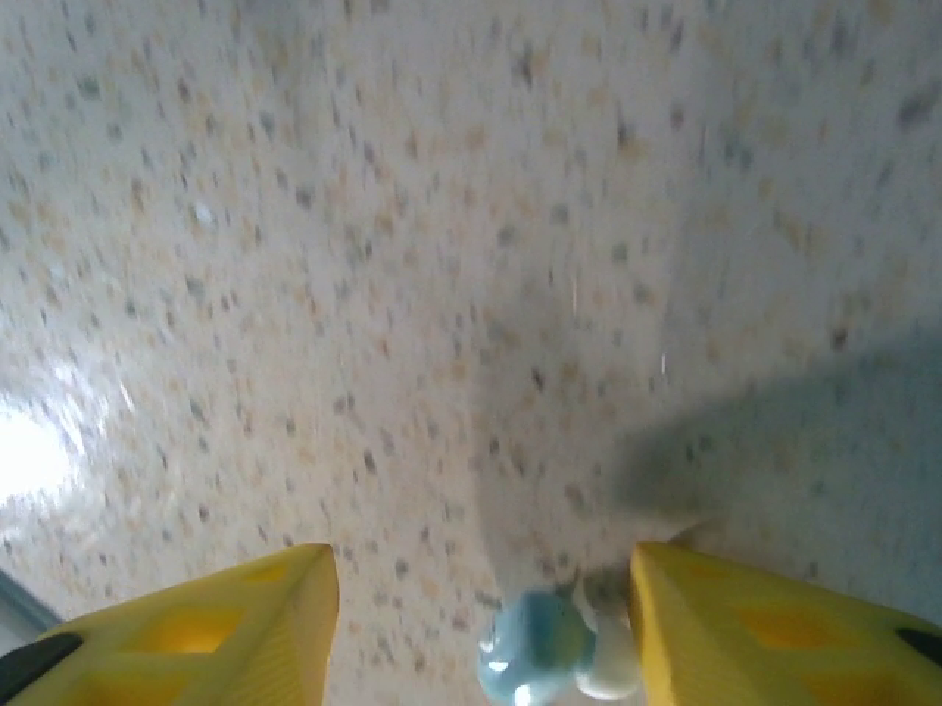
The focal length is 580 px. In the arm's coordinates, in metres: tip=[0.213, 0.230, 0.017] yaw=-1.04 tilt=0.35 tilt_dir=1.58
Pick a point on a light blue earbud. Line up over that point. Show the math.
Light blue earbud: at (537, 665)
Where the gripper would land: (496, 543)
Error right in the image ~ 0.010 m
Error up in the image ~ -0.013 m
Image right, in the arm's axes = (cos(yaw), sin(yaw)) = (cos(-1.04), sin(-1.04)) = (0.506, -0.862)
Image up, in the arm's axes = (-sin(yaw), cos(yaw)) = (0.862, 0.506)
Move = error right * image right + error up * image up = 0.010 * (0.506, -0.862) + (-0.013) * (0.862, 0.506) = (-0.006, -0.015) m
New position = tip + move = (0.213, 0.230) + (-0.006, -0.015) = (0.207, 0.215) m
Distance to move = sqrt((-0.006)**2 + (-0.015)**2) = 0.016 m
Lined up before moving (within 0.02 m)? 0.016 < 0.02, so yes
